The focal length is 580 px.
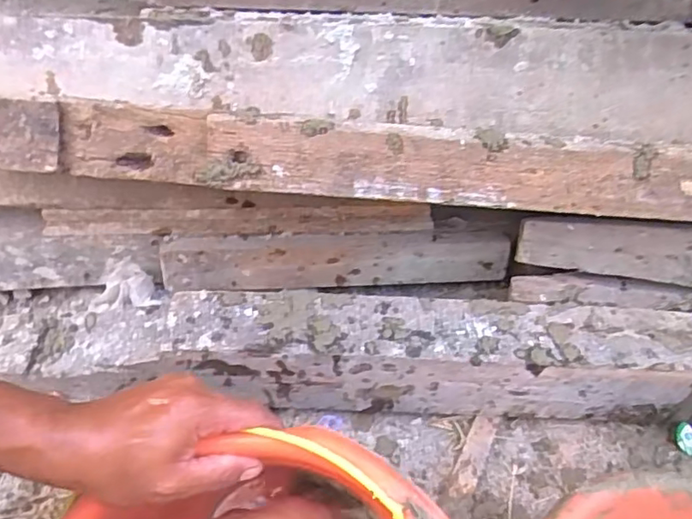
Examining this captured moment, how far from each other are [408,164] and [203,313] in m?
0.261

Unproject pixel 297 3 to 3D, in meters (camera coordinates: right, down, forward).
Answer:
(-0.059, -0.312, 0.704)

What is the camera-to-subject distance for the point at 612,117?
69.5cm

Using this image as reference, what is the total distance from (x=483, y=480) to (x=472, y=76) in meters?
0.457

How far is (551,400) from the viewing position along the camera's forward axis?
0.652m

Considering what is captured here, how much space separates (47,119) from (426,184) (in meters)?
0.375

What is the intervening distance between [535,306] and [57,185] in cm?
58.1

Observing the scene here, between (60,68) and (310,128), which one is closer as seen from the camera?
(310,128)

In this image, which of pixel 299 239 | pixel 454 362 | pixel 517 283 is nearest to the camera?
pixel 454 362

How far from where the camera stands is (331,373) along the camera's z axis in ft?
1.999

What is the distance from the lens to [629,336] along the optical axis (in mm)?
629

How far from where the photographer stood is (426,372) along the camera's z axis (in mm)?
607

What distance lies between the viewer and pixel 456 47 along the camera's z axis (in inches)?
25.44

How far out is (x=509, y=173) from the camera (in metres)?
0.568

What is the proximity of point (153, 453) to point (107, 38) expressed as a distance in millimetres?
450

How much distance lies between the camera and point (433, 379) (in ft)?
2.034

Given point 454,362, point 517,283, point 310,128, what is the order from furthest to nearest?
1. point 517,283
2. point 454,362
3. point 310,128

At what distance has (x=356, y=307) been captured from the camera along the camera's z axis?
2.045ft

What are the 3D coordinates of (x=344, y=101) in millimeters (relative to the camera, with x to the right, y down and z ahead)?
(-1, -178, 649)

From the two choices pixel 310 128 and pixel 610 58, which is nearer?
pixel 310 128

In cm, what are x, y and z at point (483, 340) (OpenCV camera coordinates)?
(14.5, 8.5, 60.9)

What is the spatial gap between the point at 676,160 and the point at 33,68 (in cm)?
66.8

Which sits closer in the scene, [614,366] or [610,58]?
[614,366]
